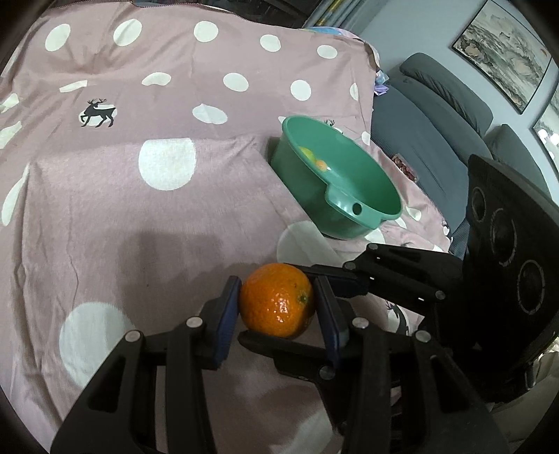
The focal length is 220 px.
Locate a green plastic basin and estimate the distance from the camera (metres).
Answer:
(363, 210), 0.202 metres

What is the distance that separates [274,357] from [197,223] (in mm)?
144

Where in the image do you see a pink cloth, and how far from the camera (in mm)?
(104, 217), 143 mm

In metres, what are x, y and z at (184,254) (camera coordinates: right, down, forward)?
(-0.081, 0.022, 0.169)

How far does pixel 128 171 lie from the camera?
0.566 feet

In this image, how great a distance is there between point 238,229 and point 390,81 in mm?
1165

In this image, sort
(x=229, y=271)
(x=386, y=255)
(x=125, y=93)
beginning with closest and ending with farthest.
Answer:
(x=386, y=255) → (x=229, y=271) → (x=125, y=93)

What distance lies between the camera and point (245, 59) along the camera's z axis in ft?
1.44

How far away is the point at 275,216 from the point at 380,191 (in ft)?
0.71

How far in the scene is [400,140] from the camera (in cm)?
68.0

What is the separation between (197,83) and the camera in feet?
1.21

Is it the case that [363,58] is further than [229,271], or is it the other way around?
[363,58]

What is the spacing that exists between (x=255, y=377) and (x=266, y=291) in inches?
3.37

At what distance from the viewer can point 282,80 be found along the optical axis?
1.672 feet

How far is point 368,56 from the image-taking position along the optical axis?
53.8 cm

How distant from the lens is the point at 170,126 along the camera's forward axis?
26.0 cm

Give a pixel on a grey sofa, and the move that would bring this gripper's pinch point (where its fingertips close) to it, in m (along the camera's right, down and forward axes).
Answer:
(437, 115), offset (0.736, -0.563, 0.569)

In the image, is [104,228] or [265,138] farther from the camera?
[265,138]

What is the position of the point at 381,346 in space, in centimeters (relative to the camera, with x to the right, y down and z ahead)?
(3.6, 4.2, 6.1)

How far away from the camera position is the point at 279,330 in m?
0.10
